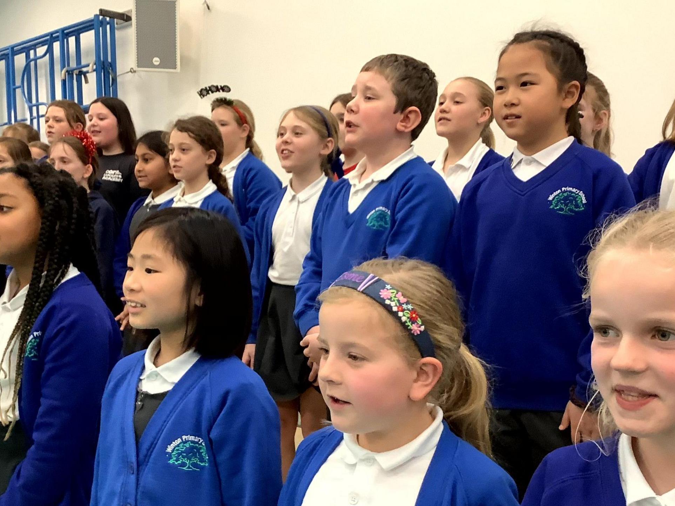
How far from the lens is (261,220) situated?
3.41 meters

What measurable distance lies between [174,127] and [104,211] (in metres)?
0.53

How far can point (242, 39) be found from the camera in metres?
6.21

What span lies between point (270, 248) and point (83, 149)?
51.2 inches

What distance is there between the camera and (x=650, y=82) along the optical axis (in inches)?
150

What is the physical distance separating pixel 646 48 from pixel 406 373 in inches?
121

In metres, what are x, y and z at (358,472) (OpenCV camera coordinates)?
(0.04, 0.38, 1.31)

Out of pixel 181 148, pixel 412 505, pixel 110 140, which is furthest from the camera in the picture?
pixel 110 140

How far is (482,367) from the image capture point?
5.04 ft

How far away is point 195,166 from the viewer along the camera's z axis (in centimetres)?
357

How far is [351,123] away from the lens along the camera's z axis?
2.32 metres

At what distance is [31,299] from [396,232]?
1.00 meters

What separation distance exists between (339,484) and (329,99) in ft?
14.7

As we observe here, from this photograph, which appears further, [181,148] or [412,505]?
[181,148]

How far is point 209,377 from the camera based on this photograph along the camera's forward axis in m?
1.61

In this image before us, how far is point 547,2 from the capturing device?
4154 millimetres

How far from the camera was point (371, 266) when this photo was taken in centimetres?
148

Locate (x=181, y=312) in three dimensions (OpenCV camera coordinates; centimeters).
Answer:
(-35, 13, 169)

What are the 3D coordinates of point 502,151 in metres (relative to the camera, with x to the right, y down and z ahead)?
(0.92, -0.57, 4.33)

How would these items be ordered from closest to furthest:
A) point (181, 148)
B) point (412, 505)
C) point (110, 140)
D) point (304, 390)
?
point (412, 505), point (304, 390), point (181, 148), point (110, 140)

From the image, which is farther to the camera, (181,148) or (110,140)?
(110,140)

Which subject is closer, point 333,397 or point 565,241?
point 333,397

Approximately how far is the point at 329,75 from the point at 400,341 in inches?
174
